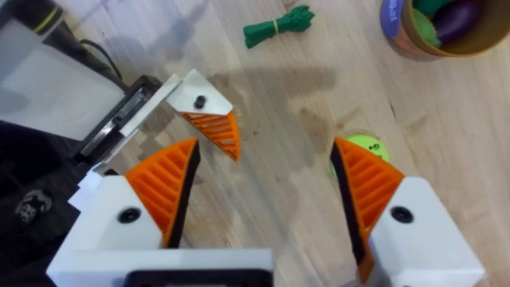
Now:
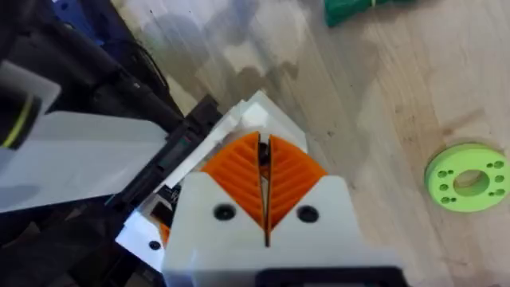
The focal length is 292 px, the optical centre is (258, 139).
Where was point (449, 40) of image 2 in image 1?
[330, 58]
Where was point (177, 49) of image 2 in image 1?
[124, 64]
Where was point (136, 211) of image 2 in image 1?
[91, 171]
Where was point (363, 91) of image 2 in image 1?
[277, 96]
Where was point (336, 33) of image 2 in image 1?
[253, 52]
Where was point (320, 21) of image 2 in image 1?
[241, 44]
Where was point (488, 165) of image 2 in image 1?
[370, 147]
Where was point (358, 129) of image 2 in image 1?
[276, 128]
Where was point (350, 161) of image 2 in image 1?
[273, 156]
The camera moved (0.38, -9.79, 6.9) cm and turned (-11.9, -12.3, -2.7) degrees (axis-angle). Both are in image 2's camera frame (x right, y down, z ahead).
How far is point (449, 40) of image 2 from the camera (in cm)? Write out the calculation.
Match in image 1: (330, 58)
Lens distortion: small
Without the rotation = (330, 58) rotated by (11.9, 12.3, 2.7) degrees = (418, -18)
Parallax in y = -18 - 40 = -58 px
Pixels from centre = -18 - 139 = -157 px
Depth = (focal length × move down - pixels from centre × move ahead) / parallax = (292 × (-9.79) - (-157) × 6.9) / (-58) = (-2858.68 - (-1083.3)) / (-58) = -1775.38 / (-58) = 30.6 cm
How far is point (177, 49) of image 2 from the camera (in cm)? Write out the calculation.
Match in image 1: (124, 64)
Lens distortion: small
Without the rotation = (124, 64) rotated by (11.9, 12.3, 2.7) degrees = (192, -2)
Parallax in y = -2 - 49 = -51 px
Pixels from centre = -2 - 139 = -141 px
Depth = (focal length × move down - pixels from centre × move ahead) / parallax = (292 × (-9.79) - (-141) × 6.9) / (-51) = (-2858.68 - (-972.9)) / (-51) = -1885.78 / (-51) = 37.0 cm
